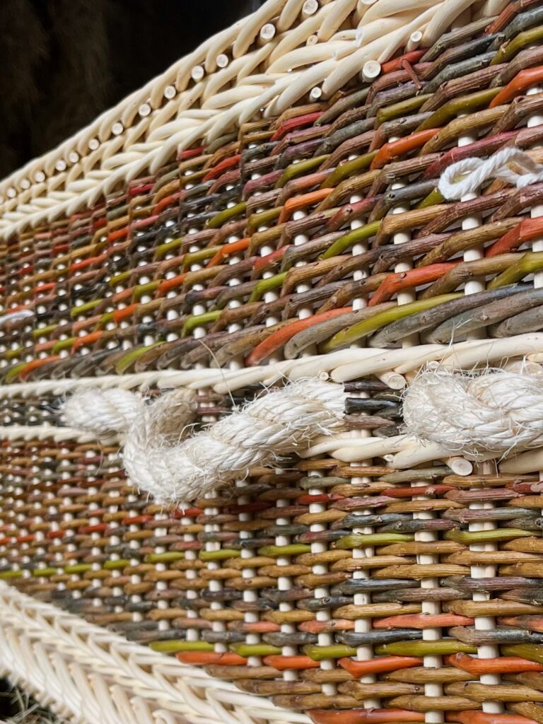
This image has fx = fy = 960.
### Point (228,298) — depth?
Somewhere near 52.9 cm.

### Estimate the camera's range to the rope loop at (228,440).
Depth: 46.2 cm.

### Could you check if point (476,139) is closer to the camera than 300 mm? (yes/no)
no

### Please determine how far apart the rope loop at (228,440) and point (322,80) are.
I'd say 18.9 cm.

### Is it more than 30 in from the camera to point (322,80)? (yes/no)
no

